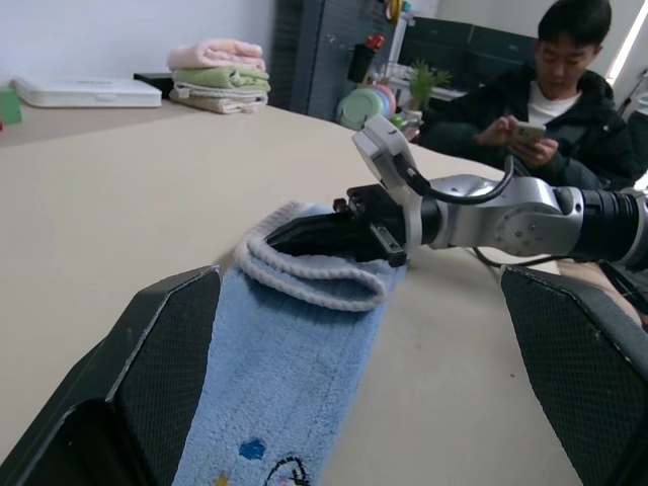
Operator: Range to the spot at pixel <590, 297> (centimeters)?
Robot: 7.3 cm
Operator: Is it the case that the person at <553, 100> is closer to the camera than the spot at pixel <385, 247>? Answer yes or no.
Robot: No
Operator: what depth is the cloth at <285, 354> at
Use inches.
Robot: 8.5 in
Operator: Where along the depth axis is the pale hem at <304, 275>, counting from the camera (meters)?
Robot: 0.263 m
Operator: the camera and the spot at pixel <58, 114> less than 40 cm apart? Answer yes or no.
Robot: No
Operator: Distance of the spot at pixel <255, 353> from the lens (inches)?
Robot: 8.3 in
